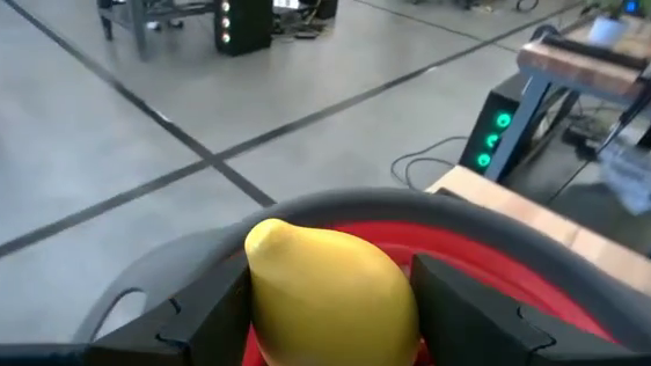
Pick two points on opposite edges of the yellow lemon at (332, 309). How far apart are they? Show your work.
Physical span ≈ 4.0 cm
Edge pixels: (254, 319), (415, 300)
Apparent span = √((415 − 254)² + (319 − 300)²) = 162 px
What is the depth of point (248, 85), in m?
2.641
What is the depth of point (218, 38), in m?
2.960
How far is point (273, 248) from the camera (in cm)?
8.8
